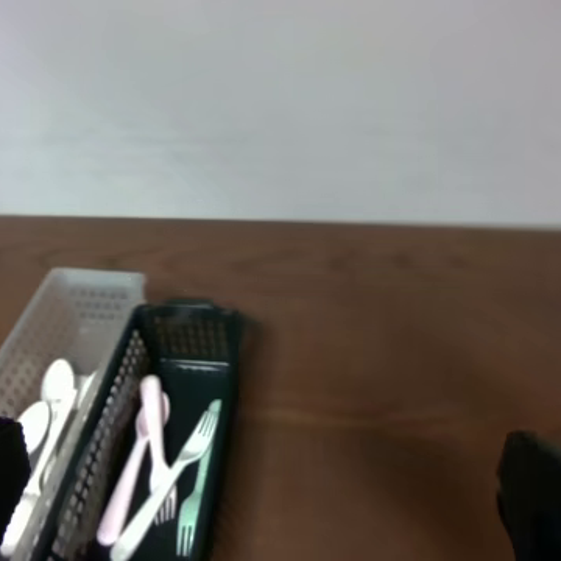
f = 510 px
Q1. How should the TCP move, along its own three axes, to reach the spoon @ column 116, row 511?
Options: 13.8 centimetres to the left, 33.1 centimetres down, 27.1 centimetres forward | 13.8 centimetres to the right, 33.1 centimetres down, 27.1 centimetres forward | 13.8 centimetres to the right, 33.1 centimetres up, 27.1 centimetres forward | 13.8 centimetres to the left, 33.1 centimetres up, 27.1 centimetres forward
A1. 13.8 centimetres to the left, 33.1 centimetres down, 27.1 centimetres forward

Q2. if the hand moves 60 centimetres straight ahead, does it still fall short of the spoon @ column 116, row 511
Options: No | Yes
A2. No

